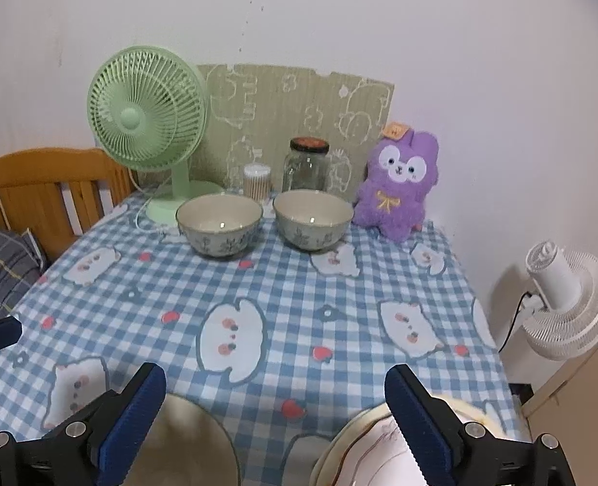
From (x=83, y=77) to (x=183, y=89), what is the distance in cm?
44.2

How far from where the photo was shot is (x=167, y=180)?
0.68 meters

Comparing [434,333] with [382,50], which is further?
[382,50]

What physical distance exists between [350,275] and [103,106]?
1.515 ft

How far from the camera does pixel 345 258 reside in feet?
1.56

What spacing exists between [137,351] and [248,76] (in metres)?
0.53

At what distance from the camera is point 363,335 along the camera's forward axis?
0.34m

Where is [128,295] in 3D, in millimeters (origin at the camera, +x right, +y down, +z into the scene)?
(-231, 65, 352)

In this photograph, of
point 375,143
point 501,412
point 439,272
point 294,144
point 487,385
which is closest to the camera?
point 501,412

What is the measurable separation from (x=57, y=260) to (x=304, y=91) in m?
0.56

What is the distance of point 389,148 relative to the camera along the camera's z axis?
527 mm

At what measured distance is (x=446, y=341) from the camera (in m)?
0.35

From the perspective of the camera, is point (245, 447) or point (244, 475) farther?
point (245, 447)

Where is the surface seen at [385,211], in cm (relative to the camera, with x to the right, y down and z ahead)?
(15.8, -6.0, 53.0)

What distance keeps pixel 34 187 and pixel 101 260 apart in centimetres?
60.6

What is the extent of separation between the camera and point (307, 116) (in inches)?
22.42

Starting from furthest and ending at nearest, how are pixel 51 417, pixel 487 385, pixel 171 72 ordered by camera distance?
pixel 171 72 > pixel 487 385 > pixel 51 417

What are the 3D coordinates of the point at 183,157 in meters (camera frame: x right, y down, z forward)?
(-0.180, -0.142, 0.439)

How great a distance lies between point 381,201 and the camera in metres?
0.53

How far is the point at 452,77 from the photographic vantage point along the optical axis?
0.48m

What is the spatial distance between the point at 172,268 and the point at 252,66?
1.379ft

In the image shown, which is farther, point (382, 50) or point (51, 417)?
point (382, 50)

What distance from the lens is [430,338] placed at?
1.156ft
